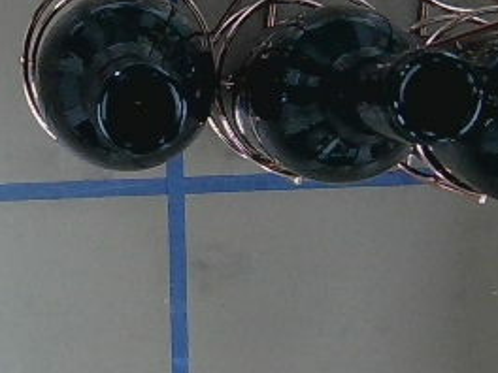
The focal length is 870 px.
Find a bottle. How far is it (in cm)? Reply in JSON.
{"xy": [125, 72], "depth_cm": 24.1}
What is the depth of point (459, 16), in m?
0.485
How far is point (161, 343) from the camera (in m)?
0.509
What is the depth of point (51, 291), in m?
0.504
